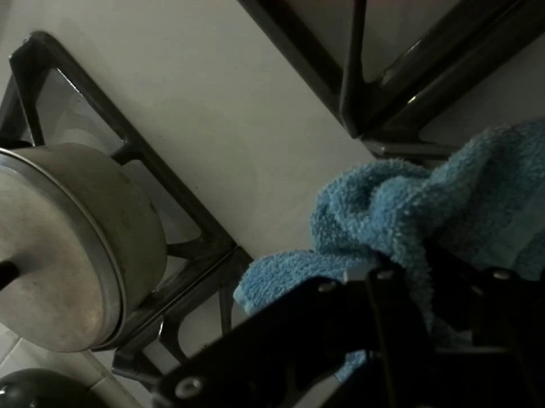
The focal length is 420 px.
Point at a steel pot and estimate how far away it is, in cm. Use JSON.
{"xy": [63, 247], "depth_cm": 26.5}
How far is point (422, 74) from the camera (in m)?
0.234
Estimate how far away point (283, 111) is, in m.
0.281
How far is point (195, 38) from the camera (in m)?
0.281
